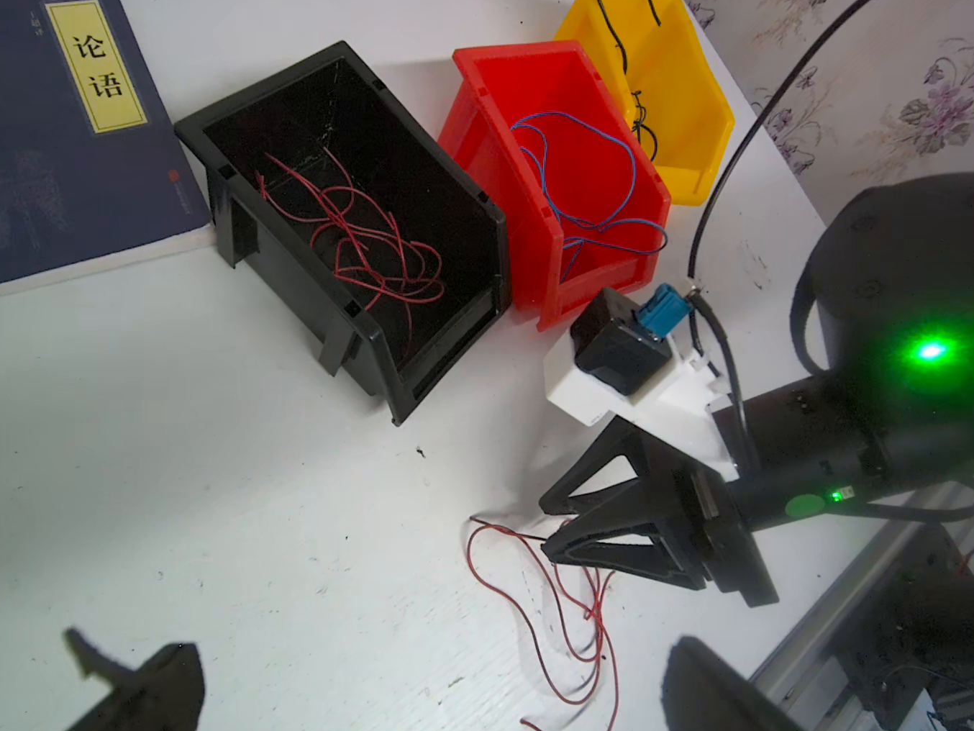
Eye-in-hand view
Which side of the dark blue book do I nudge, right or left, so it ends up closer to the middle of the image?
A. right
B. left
B
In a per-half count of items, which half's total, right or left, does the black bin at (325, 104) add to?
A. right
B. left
B
